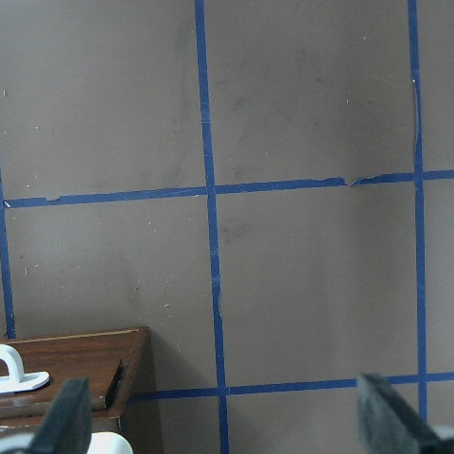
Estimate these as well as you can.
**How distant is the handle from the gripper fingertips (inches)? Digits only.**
11.0

